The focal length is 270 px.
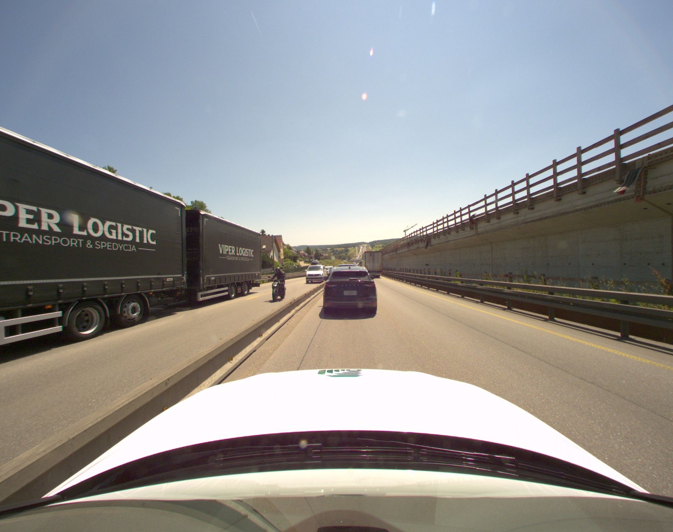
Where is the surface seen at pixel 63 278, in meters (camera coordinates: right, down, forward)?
(-5.82, 0.27, 5.74)

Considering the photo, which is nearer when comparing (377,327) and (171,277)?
(377,327)

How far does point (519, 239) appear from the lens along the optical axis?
1533 cm

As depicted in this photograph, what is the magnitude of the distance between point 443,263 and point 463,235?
7.84m

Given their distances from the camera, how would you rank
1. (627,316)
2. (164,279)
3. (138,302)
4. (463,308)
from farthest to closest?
(463,308)
(164,279)
(138,302)
(627,316)

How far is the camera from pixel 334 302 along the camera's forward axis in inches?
324

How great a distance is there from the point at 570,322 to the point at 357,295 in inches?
227

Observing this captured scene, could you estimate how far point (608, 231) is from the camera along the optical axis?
33.4 ft

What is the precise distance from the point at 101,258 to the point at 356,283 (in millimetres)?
6656

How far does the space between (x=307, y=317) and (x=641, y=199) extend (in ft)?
35.1

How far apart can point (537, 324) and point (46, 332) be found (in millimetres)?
10908

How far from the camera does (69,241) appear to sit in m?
5.73

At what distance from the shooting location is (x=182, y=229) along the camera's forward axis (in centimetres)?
985

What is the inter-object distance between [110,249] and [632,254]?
16214mm

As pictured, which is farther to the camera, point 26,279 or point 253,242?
point 253,242

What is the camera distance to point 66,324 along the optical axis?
5.69 m

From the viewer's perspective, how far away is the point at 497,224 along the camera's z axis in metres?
15.7

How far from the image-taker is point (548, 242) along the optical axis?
13169 millimetres

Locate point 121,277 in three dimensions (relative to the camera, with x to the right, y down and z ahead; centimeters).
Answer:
(-561, 29, 702)

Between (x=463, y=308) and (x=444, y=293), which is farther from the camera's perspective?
(x=444, y=293)

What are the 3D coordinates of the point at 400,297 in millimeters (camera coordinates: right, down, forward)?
(3295, 1591, 13830)

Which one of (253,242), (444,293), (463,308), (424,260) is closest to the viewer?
(463,308)

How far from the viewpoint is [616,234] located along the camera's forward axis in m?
9.92
